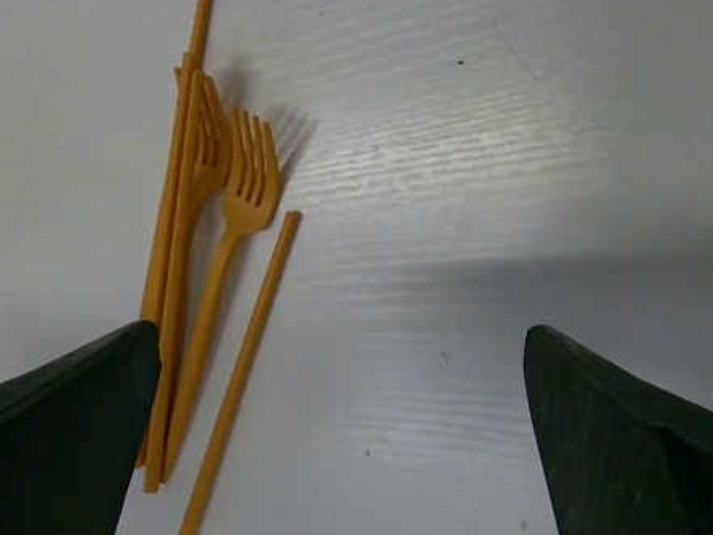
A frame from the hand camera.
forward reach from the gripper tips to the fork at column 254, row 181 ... 91 mm.
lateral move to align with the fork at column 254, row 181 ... Left: 35 mm.
